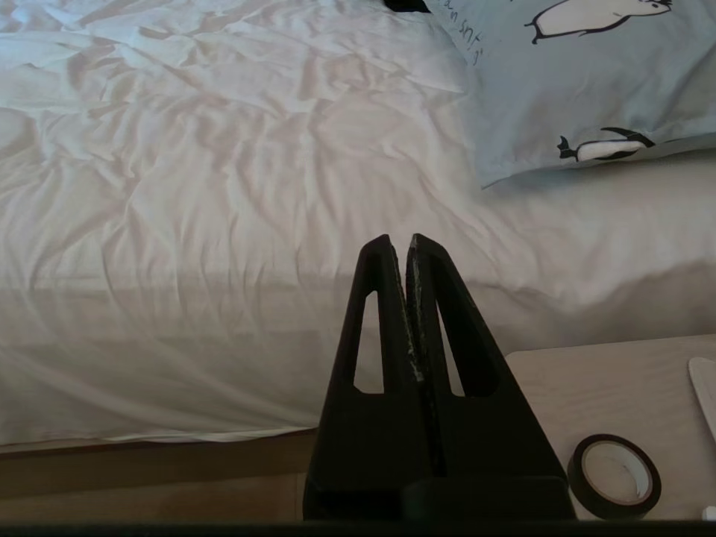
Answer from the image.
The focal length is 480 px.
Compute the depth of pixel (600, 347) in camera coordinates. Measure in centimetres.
Looks like 41.4 cm.
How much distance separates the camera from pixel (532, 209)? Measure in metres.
It's roughly 0.449 m from the lens.
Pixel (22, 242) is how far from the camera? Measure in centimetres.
Looks like 43.9 cm.
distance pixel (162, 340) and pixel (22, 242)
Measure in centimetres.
Roughly 15.2 cm in a straight line.
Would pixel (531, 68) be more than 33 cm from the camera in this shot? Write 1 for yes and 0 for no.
1
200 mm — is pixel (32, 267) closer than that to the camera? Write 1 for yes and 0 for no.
0
